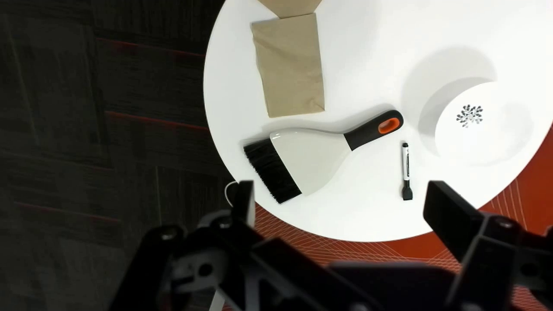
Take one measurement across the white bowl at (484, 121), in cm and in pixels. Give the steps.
True size ≈ 13.5 cm
Opposite edges: (468, 89), (495, 163)
Apparent size = √((495 - 468)² + (163 - 89)²) = 79 px
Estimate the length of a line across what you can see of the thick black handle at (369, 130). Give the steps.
True size ≈ 10.0 cm
Opposite edges: (347, 142), (401, 115)
Apparent size = √((401 - 347)² + (142 - 115)²) = 60 px
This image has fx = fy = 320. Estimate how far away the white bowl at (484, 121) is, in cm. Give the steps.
Depth = focal length × true size / apparent size = 320 × 13.5 / 79 = 54.7 cm
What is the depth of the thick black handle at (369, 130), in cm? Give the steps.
Depth = focal length × true size / apparent size = 320 × 10.0 / 60 = 53.3 cm
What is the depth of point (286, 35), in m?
0.514
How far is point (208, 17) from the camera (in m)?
1.190
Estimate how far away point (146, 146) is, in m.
1.483
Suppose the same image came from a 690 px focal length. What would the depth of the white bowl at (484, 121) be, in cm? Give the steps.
Depth = focal length × true size / apparent size = 690 × 13.5 / 79 = 117.9 cm
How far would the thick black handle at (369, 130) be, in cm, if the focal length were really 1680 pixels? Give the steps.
Depth = focal length × true size / apparent size = 1680 × 10.0 / 60 = 280.0 cm
